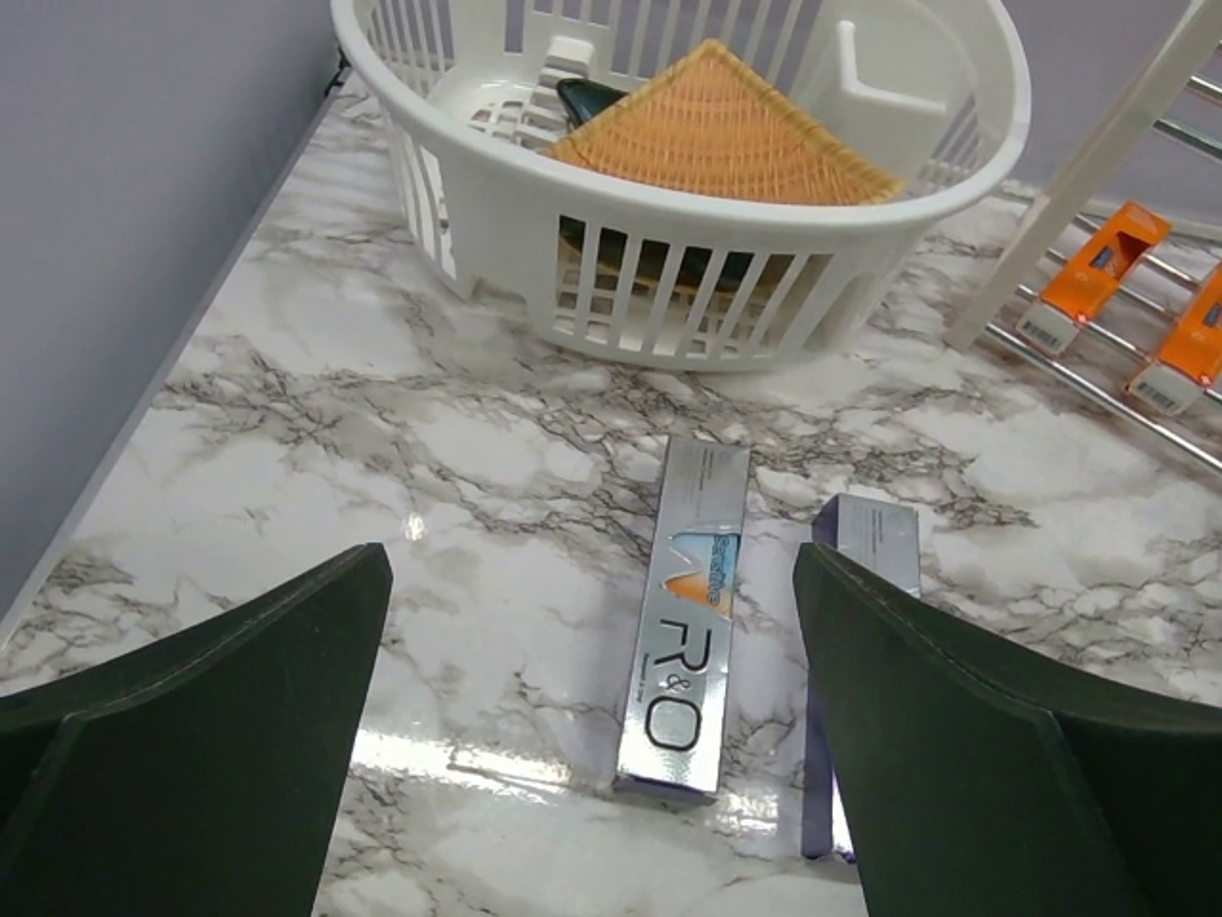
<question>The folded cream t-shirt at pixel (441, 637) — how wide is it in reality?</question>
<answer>folded cream t-shirt not found</answer>
